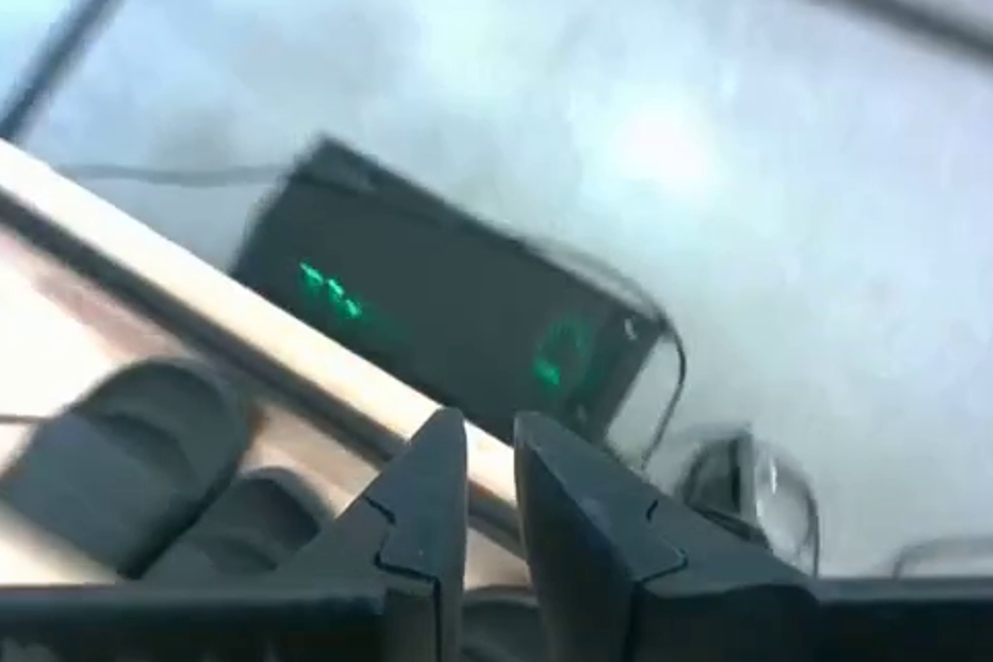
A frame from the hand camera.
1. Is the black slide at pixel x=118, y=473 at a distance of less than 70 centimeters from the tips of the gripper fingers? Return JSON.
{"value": true}
